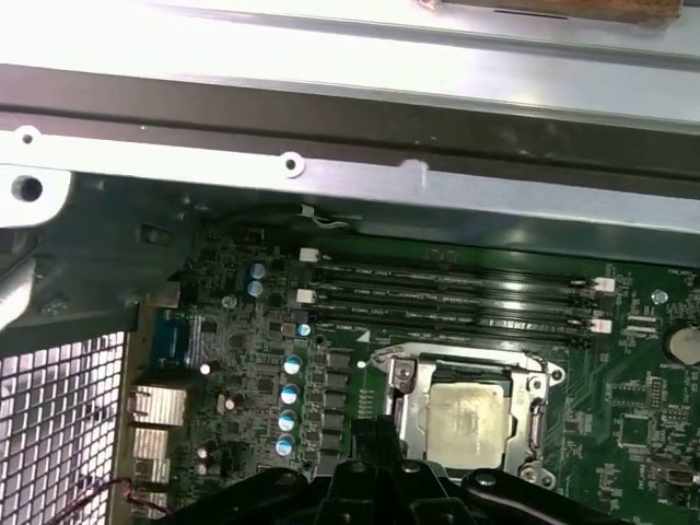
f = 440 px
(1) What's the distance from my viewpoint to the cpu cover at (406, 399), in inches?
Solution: 8.7 in
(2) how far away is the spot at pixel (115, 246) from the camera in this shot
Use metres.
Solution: 0.128 m
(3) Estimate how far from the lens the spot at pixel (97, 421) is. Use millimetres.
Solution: 176 mm
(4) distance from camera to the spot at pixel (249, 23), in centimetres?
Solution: 25.4 cm
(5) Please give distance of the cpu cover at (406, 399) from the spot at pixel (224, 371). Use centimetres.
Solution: 9.5 cm
